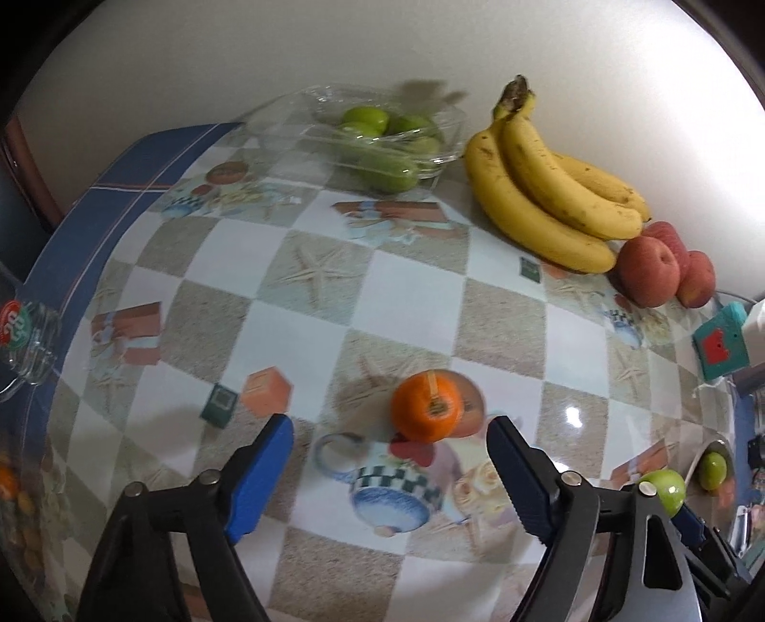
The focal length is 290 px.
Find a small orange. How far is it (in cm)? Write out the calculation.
Position in the image: (427, 406)
Opposite edges: (400, 433), (452, 381)
Apparent span = sqrt((452 - 400)**2 + (433 - 381)**2) = 74 px
Real span ~ 3.7 cm
Depth = focal length * real span / apparent span = 290 * 3.7 / 74 = 14.5 cm
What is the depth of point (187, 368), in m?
0.159
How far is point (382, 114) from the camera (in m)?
0.246
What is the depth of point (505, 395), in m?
0.174
